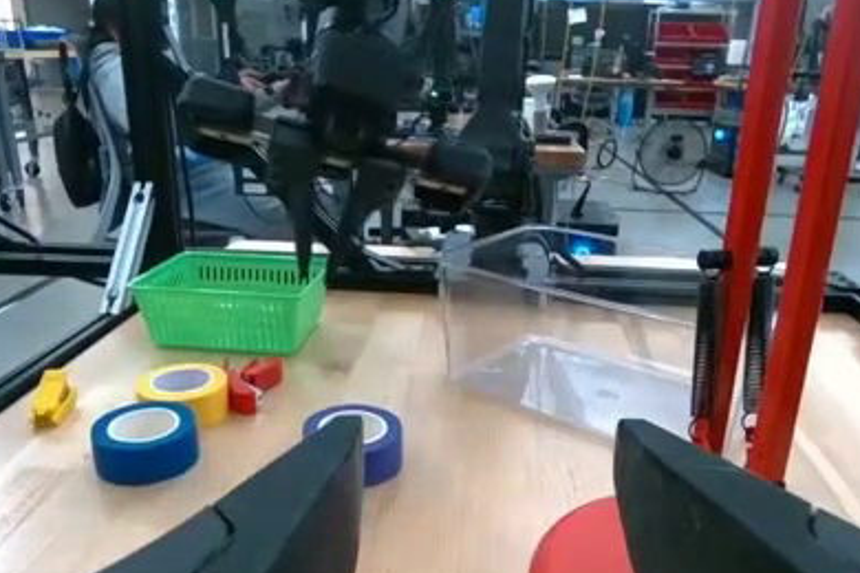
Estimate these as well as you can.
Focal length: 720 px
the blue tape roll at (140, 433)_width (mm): 58
